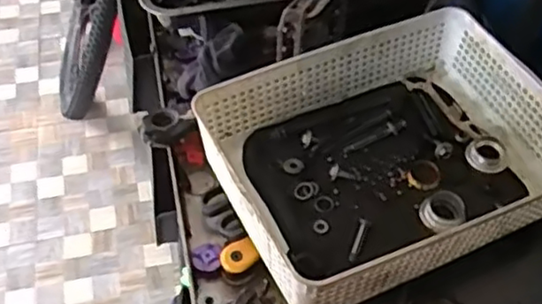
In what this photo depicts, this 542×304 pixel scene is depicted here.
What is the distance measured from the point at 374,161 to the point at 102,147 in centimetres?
129.9

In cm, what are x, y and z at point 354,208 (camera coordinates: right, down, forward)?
(8.3, 5.6, 65.4)

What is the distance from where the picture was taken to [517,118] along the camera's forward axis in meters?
0.701

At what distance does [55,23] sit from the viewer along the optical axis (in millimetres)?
2184

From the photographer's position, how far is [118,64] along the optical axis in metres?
1.884

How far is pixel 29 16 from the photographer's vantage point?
2.192m

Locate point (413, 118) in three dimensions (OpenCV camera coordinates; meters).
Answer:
(0.157, -0.036, 0.723)

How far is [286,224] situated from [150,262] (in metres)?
1.045

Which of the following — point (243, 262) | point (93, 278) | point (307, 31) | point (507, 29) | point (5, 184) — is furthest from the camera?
point (5, 184)

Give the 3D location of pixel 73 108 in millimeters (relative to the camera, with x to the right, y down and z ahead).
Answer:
(-527, -117, 1762)

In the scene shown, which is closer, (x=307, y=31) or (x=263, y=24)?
(x=307, y=31)

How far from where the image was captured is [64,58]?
2.023 m

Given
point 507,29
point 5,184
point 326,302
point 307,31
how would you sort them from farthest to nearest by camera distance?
1. point 5,184
2. point 507,29
3. point 307,31
4. point 326,302

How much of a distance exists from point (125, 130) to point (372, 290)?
4.633 ft

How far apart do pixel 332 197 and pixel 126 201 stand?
1.172 m

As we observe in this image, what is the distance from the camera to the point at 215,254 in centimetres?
66.5

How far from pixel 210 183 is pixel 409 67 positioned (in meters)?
0.265

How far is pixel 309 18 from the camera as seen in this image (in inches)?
27.43

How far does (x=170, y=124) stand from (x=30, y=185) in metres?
1.171

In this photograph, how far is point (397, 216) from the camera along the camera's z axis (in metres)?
0.649

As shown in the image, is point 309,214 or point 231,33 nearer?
point 309,214

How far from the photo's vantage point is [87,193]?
1762 mm

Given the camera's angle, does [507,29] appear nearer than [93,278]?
Yes
